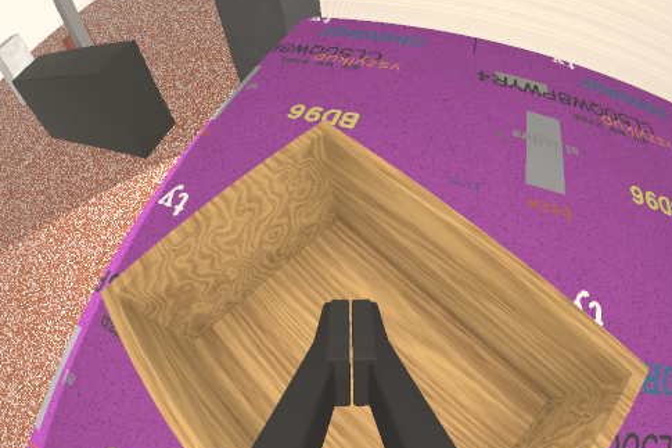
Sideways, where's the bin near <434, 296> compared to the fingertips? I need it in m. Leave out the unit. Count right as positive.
+0.052
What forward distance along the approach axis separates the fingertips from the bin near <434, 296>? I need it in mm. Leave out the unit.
67
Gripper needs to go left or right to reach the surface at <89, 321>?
left
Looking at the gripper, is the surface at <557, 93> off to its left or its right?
right
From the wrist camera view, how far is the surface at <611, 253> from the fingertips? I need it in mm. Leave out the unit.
227
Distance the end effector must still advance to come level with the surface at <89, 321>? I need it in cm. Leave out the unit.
7.2
